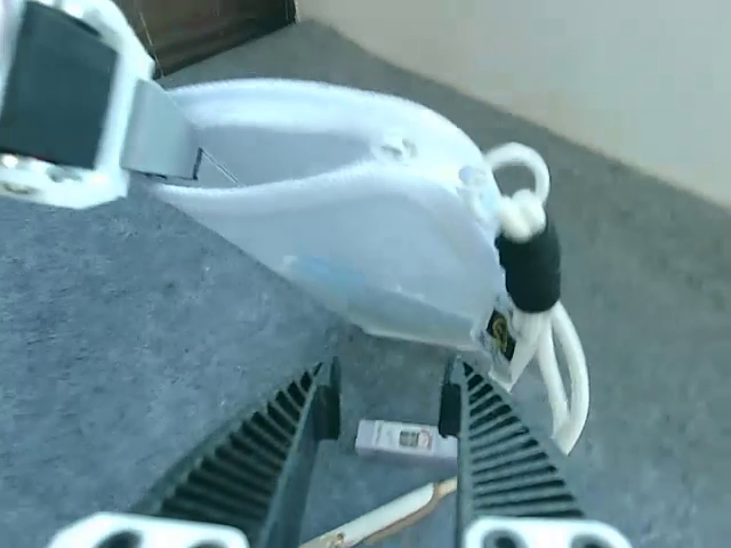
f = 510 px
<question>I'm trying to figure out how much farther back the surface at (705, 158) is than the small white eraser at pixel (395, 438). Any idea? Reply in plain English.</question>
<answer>Estimated 4.6 inches.</answer>
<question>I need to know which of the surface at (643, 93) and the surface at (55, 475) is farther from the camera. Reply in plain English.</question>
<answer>The more distant is the surface at (643, 93).</answer>
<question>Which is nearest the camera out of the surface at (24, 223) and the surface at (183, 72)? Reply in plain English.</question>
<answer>Closer: the surface at (24, 223)</answer>
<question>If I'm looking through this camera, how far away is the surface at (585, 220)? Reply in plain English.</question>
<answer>Roughly 15.9 inches from the viewpoint.</answer>
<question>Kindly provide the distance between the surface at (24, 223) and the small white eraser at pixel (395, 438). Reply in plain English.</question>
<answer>Looks like 14.0 inches.</answer>
